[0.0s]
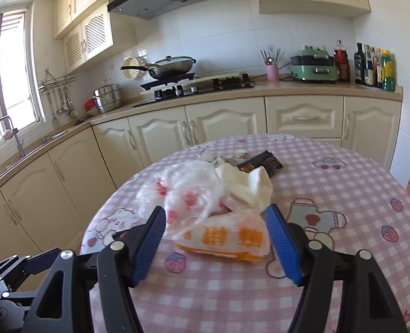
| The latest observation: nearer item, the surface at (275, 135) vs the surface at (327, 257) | The surface at (327, 257). |
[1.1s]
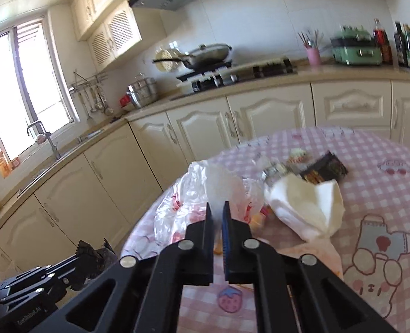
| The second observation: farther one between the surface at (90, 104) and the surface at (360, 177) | The surface at (90, 104). |
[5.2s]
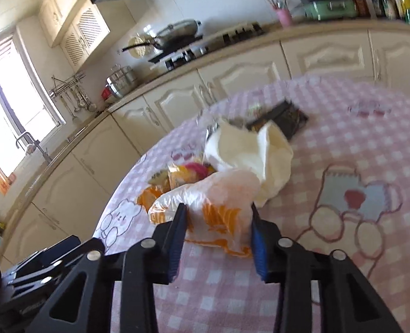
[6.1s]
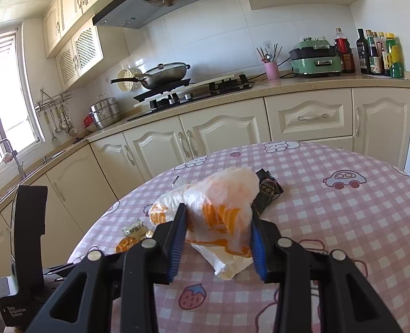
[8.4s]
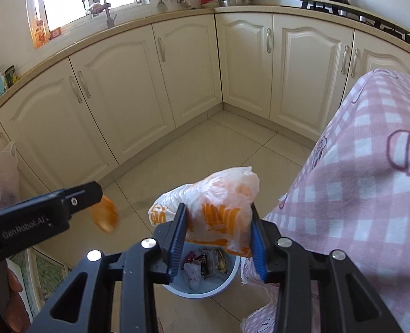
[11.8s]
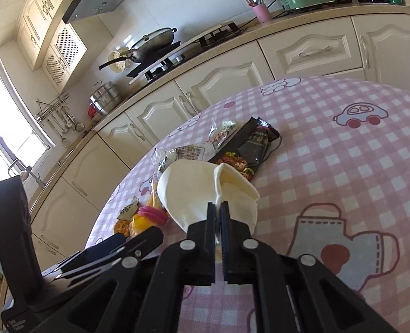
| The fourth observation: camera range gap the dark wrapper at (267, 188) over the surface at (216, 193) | 14 cm. |
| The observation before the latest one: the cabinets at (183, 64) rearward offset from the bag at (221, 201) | 86 cm. |
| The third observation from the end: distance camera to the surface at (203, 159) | 43 cm. |
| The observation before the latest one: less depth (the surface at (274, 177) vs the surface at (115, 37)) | The surface at (115, 37). |
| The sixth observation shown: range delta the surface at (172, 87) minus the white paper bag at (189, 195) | 67 cm. |
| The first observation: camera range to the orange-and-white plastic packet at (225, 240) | 18 cm. |
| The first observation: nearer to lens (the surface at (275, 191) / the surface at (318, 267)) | The surface at (318, 267). |
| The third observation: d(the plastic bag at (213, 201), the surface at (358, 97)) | 29 cm. |
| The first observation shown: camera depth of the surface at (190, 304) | 15 cm. |
